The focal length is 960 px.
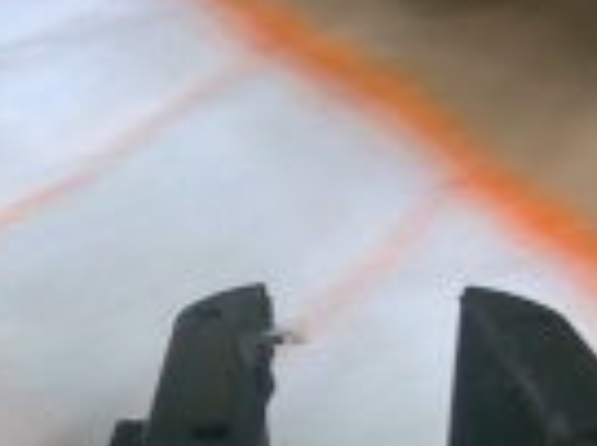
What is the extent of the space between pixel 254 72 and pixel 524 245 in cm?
6.1

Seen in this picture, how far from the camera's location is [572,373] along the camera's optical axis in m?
0.09

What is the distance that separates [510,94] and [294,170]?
5.1cm

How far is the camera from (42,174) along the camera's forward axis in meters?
0.17

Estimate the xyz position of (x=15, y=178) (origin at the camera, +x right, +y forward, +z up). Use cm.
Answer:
(-4.9, 16.6, 0.7)

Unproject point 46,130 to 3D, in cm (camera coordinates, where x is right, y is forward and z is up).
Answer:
(-4.5, 17.3, 1.6)

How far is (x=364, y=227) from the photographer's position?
173 mm

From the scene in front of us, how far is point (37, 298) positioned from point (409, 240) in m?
0.07

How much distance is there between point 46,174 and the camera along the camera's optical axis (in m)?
0.17

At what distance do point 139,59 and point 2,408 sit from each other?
2.98 inches

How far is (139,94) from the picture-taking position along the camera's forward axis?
182mm

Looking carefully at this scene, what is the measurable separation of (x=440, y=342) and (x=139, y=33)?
84 millimetres

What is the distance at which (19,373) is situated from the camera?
145 millimetres

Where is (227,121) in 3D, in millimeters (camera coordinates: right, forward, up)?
(-13, 182, 18)

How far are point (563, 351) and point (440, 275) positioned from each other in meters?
0.08

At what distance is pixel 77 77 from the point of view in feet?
0.60

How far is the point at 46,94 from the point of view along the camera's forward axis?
0.18 metres

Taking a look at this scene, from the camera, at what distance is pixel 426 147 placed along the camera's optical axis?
18.7 centimetres
